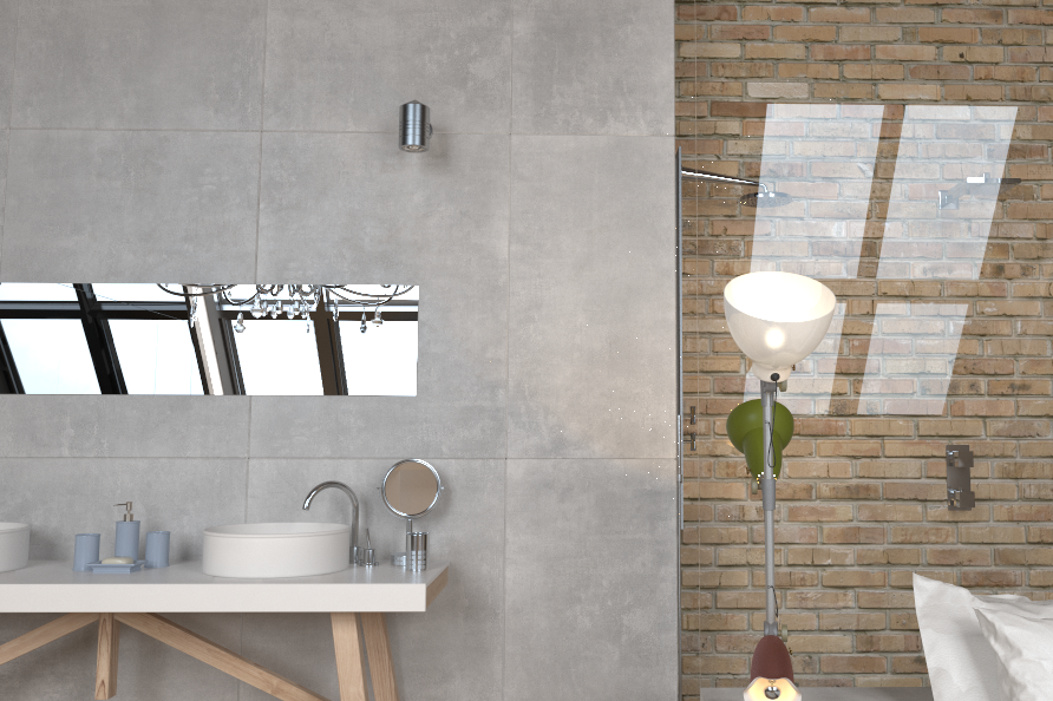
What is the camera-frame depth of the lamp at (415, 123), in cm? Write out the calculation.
Edges: (416, 100), (415, 152)
Real size parallel to the image plane ≈ 17.5 cm
Apparent size = √((416 − 415)² + (152 − 100)²) = 52 px
Focal length ≈ 1050 px
Depth = focal length × real size / apparent size = 1050 × 17.5 / 52 = 353.4 cm
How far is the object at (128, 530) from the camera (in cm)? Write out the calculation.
Edges: (129, 501), (126, 557)
Real size parallel to the image plane ≈ 17.9 cm
Apparent size = √((129 − 126)² + (557 − 501)²) = 56 px
Depth = focal length × real size / apparent size = 1050 × 17.9 / 56 = 335.6 cm
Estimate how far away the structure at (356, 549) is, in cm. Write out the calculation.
Edges: (311, 489), (376, 563)
Real size parallel to the image plane ≈ 31.8 cm
Apparent size = √((376 − 311)² + (563 − 489)²) = 98 px
Depth = focal length × real size / apparent size = 1050 × 31.8 / 98 = 340.7 cm
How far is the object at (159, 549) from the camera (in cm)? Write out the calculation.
Edges: (158, 531), (158, 568)
Real size parallel to the image plane ≈ 11.8 cm
Apparent size = 568 − 531 = 37 px
Depth = focal length × real size / apparent size = 1050 × 11.8 / 37 = 334.9 cm
